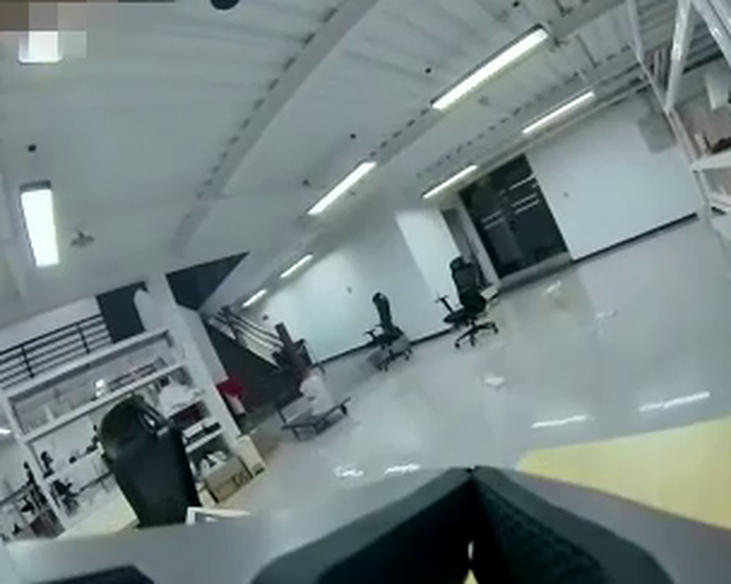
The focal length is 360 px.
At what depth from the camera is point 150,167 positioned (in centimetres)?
290.5

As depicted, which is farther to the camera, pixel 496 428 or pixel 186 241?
pixel 186 241

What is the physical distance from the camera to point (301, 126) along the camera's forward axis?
3.344 m

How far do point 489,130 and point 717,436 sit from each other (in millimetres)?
5048

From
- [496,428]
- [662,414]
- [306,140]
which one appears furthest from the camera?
[306,140]

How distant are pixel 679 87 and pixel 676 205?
3.811 meters

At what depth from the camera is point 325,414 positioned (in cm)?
421.4

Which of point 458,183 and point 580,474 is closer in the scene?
point 580,474

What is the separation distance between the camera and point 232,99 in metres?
2.588

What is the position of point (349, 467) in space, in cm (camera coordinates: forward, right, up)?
(283.3, -17.3, -141.1)

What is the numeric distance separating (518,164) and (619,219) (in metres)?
1.634

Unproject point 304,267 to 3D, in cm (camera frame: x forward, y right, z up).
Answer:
(536.4, -88.5, 34.2)

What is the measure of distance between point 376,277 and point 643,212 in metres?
3.883

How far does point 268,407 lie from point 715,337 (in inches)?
192.83

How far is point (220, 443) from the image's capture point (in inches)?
155.15

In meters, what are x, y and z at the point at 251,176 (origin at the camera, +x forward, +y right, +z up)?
(3.858, -1.238, 1.201)

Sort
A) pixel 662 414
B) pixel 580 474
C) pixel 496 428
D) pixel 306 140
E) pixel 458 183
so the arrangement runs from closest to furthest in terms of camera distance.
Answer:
pixel 580 474 → pixel 662 414 → pixel 496 428 → pixel 306 140 → pixel 458 183

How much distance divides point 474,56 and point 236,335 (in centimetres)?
448.5

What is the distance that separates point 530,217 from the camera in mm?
4503

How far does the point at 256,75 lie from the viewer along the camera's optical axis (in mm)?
2436

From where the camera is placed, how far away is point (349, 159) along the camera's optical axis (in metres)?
4.540

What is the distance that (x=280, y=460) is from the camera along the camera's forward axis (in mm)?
3842
